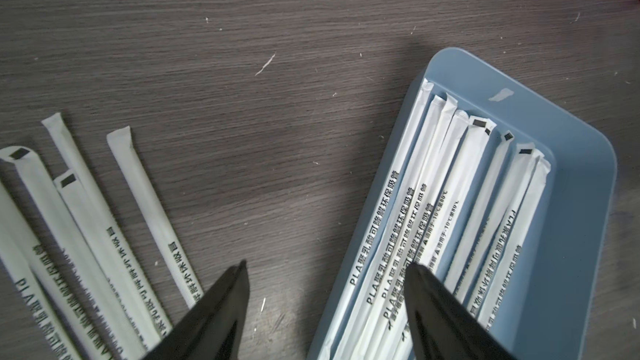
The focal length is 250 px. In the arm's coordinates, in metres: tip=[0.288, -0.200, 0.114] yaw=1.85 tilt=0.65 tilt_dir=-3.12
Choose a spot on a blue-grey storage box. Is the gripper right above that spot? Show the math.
Blue-grey storage box: at (539, 327)
Where the gripper would land: (295, 234)
Gap right in the image ~ 0.200 m
Gap up in the image ~ -0.075 m
Image right, in the arm's axes = (cos(yaw), sin(yaw)) = (cos(1.85), sin(1.85)) = (-0.276, 0.961)
Image up, in the arm's axes = (-sin(yaw), cos(yaw)) = (-0.961, -0.276)
Move = gap right * image right + gap up * image up = 0.200 * (-0.276, 0.961) + (-0.075) * (-0.961, -0.276) = (0.017, 0.213) m
New position = tip + move = (0.288, -0.200) + (0.017, 0.213) = (0.305, 0.013) m
Distance to move = sqrt(0.017**2 + 0.213**2) = 0.214 m
Lined up (within 0.02 m)? 0.214 >= 0.02, so no
